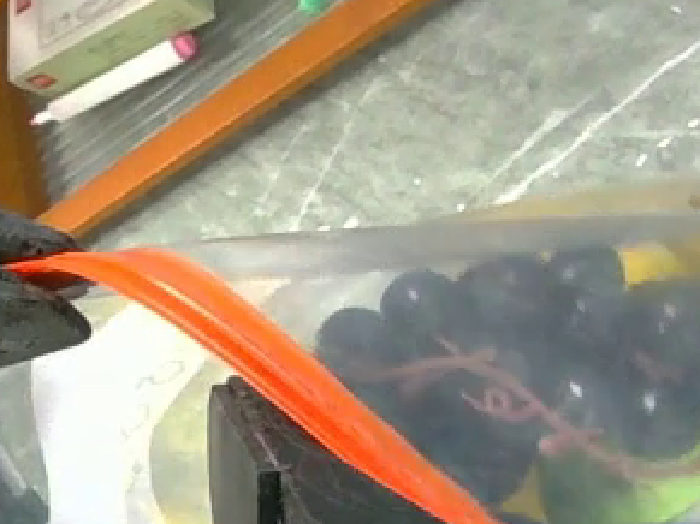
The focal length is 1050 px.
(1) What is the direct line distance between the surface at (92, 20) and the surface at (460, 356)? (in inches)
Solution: 9.2 in
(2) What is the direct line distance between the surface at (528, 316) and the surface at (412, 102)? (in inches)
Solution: 4.1 in
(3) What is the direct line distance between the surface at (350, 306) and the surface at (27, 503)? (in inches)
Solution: 8.2 in
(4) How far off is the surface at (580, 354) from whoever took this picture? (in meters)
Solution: 0.384 m
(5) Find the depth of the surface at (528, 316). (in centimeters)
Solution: 39.8 cm
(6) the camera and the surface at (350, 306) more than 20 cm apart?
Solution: yes
